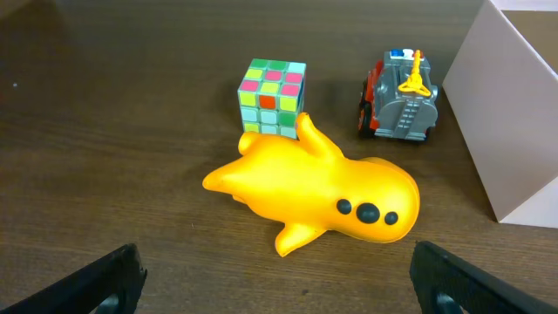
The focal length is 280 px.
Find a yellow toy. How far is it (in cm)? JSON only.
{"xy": [318, 194], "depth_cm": 18.7}
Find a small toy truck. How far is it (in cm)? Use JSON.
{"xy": [400, 96], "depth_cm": 22.7}
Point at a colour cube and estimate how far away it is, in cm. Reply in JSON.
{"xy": [272, 94], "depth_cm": 25.1}
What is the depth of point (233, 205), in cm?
24.3
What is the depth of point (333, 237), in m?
0.223
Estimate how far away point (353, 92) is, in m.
0.338
